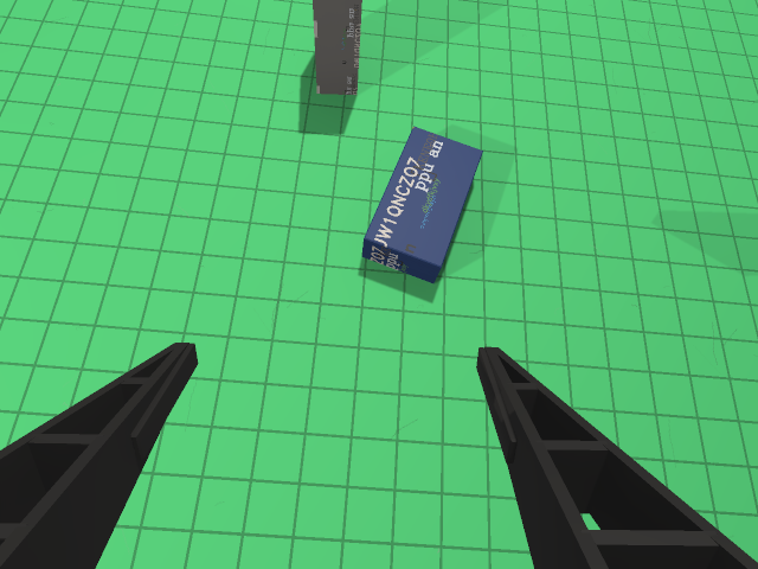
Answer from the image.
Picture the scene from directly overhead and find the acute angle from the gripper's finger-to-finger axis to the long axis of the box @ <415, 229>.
70°
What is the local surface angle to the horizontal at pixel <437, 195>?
0°
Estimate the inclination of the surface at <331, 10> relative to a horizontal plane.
90°
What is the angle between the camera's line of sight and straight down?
23°
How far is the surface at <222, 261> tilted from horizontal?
0°
